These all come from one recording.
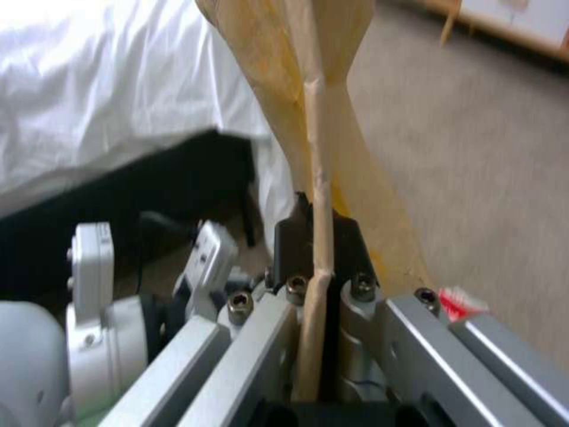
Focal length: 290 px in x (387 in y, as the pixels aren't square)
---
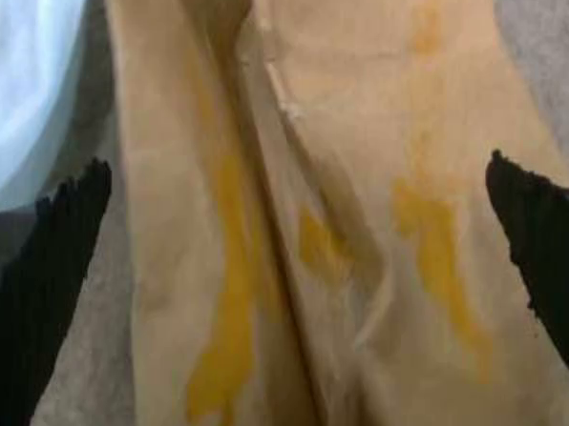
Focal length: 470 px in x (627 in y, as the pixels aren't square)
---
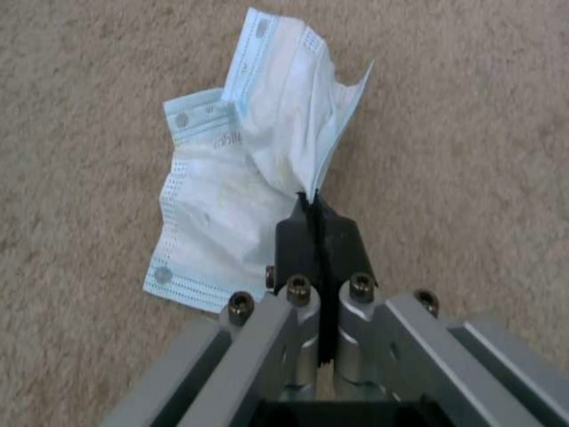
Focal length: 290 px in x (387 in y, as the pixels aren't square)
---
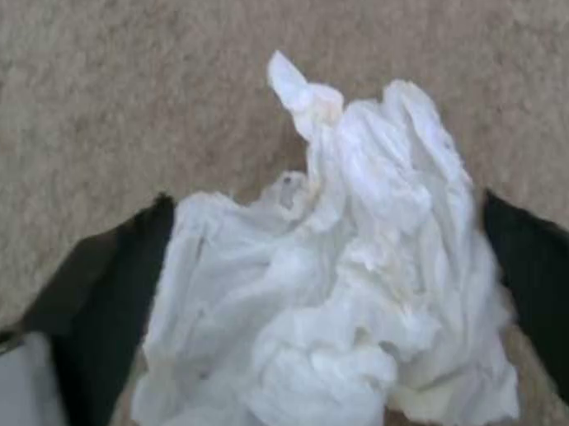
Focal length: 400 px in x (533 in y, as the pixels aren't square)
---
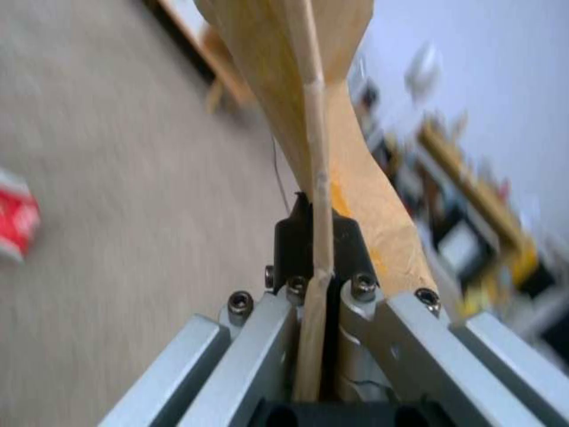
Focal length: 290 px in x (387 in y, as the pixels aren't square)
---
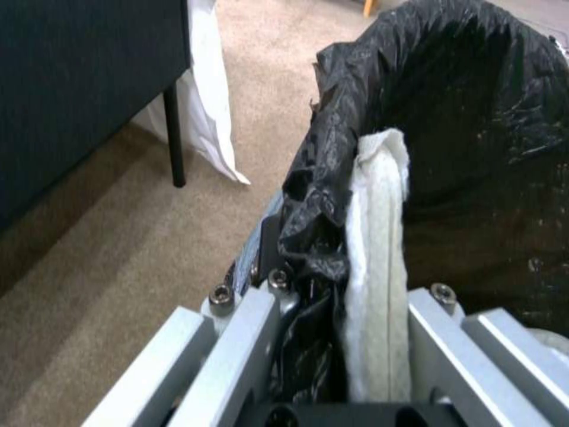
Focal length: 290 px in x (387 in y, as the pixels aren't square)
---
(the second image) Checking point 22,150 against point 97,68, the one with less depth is point 22,150.
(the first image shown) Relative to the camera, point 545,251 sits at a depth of 78.8 centimetres.
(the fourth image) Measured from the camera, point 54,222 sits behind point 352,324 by 4.8 centimetres.
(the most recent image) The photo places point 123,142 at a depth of 67.5 centimetres.
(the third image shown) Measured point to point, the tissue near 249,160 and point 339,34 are 8.4 centimetres apart.
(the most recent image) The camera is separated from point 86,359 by 40.1 centimetres.
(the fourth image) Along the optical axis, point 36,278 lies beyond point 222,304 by 2.2 centimetres.
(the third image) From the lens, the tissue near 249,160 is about 15.6 centimetres away.
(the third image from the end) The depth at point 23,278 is 14.8 centimetres.
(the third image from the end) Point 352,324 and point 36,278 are 11.6 centimetres apart.
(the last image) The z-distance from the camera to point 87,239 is 51.2 centimetres.
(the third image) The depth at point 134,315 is 12.6 centimetres.
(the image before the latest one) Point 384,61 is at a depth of 390.5 centimetres.
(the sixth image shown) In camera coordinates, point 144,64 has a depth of 41.2 centimetres.
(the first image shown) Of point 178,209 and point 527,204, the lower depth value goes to point 178,209.
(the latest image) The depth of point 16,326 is 41.2 centimetres.
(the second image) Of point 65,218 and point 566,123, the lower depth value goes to point 65,218.
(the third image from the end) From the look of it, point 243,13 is 16.9 centimetres from the camera.
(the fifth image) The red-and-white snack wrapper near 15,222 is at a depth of 50.0 centimetres.
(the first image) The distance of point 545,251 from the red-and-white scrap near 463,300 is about 32.5 centimetres.
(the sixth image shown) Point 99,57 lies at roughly 34.2 centimetres from the camera.
